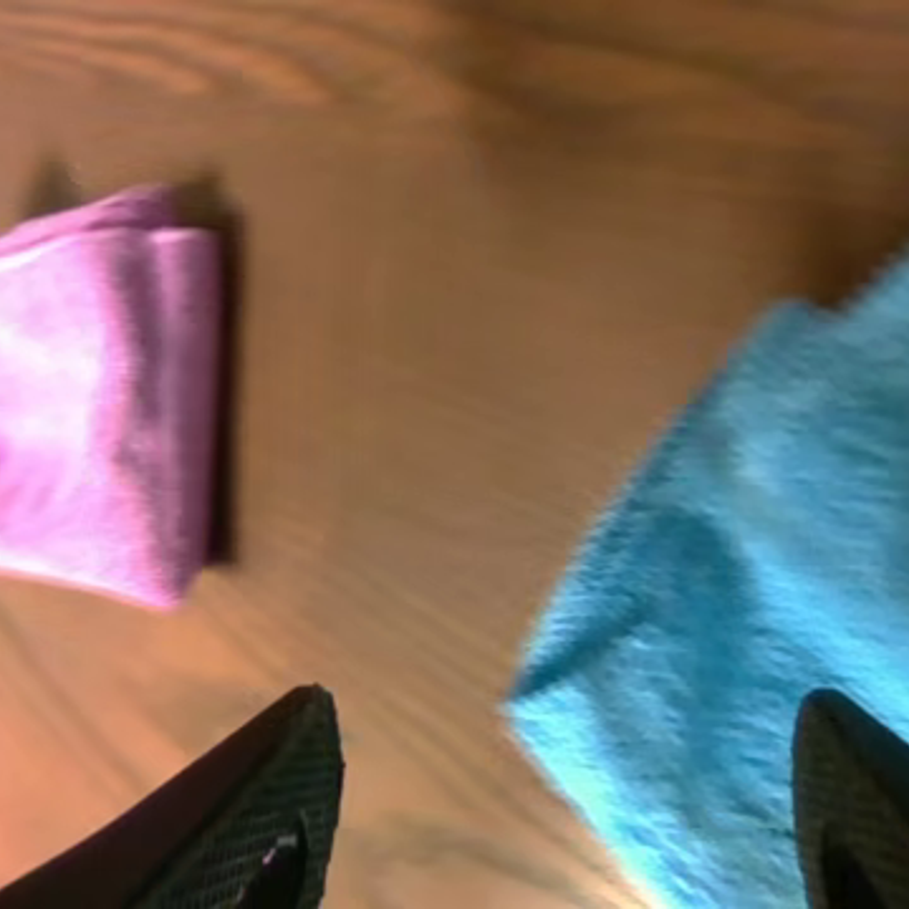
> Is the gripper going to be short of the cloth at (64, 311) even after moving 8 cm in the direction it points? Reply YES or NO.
YES.
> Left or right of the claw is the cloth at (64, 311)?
Left.
